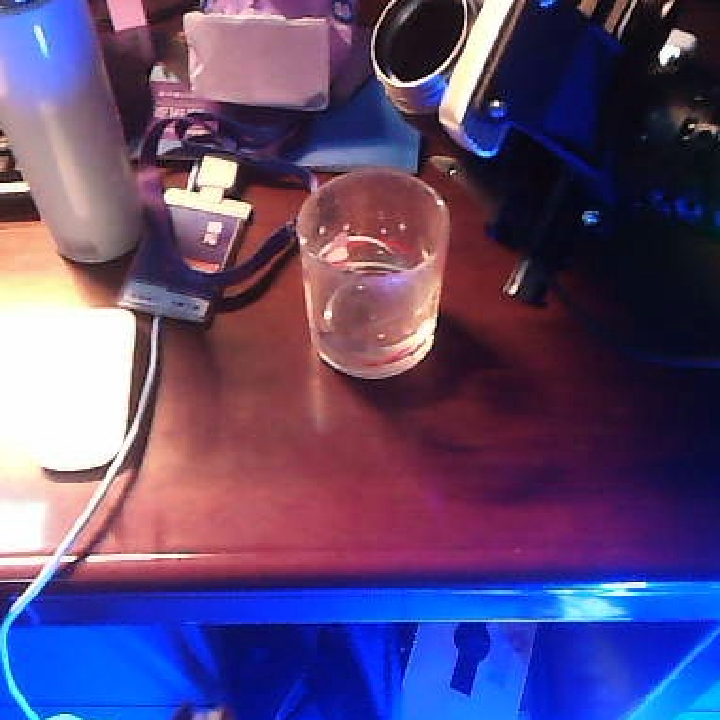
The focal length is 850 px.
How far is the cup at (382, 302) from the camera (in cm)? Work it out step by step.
Actual span ≈ 11.6 cm
Edges: (367, 170), (391, 376)
Span in the image = √((391 − 367)² + (376 − 170)²) = 207 px
Depth = focal length × actual span ÷ span in the image = 850 × 11.6 ÷ 207 = 47.6 cm
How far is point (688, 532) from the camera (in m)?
0.430
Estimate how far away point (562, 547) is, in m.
0.429
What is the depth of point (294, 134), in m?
0.605
